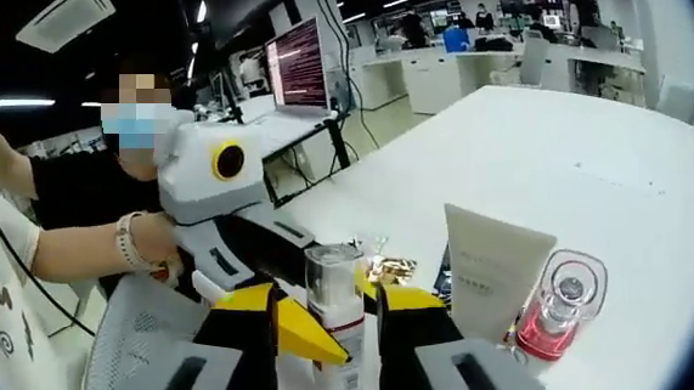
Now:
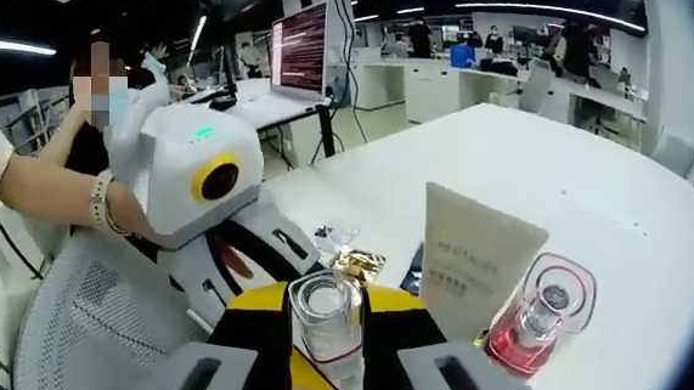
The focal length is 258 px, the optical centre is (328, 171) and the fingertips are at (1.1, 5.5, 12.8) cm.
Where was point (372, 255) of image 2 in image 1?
[403, 261]
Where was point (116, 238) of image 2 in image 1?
[154, 284]
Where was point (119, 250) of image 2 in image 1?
[163, 296]
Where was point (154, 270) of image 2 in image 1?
[197, 307]
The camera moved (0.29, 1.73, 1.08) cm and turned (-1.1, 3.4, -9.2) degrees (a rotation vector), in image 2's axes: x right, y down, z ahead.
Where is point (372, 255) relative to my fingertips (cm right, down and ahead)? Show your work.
In image 1: (403, 261)
Lens distortion: small
Without the rotation = (403, 261) rotated by (1.1, -3.4, 9.2) degrees = (372, 264)
Shift in y = 264 − 255 = 9 px, too small to triangulate
Estimated depth ≈ 31.7 cm
Right of the camera ≈ 5.7 cm
Down from the camera ≈ 10.8 cm
From the fingertips = (right, down, depth) − fingertips = (5.7, 10.8, 31.7) − (1.1, 5.5, 12.8) = (4.6, 5.3, 18.9) cm
Would closing now pinch that exact spot? no
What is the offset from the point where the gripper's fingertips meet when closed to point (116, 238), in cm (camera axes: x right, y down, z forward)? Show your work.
In image 1: (154, 284)
Lens distortion: too large to triangulate
Estimated depth ≈ 21.1 cm
Right of the camera ≈ -24.1 cm
Down from the camera ≈ 7.6 cm
From the fingertips = (right, down, depth) − fingertips = (-24.1, 7.6, 21.1) − (1.1, 5.5, 12.8) = (-25.2, 2.1, 8.3) cm
Would closing now pinch that exact spot? no
